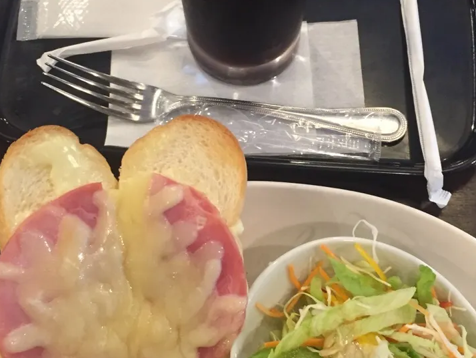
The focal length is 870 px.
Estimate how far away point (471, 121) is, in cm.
43.3
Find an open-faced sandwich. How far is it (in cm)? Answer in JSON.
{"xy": [107, 282], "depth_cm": 36.3}
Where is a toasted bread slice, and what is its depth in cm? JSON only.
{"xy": [51, 180], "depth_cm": 38.8}
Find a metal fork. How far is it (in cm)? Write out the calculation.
Position in the image: (172, 105)
Endpoints: (41, 81), (407, 129)
Size in the image = √((407 − 41)² + (129 − 81)²) = 369 px
True size ≈ 18.0 cm
Distance from the camera = focal length × true size / size in the image = 870 × 18.0 / 369 = 42.4 cm
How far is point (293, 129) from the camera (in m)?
0.42
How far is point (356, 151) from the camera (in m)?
0.42
